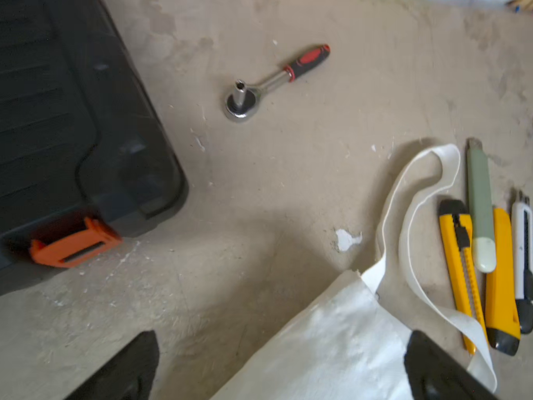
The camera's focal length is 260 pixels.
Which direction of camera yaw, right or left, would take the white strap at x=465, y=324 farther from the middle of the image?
Left.
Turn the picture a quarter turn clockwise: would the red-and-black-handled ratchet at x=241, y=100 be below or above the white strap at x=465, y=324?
Above.
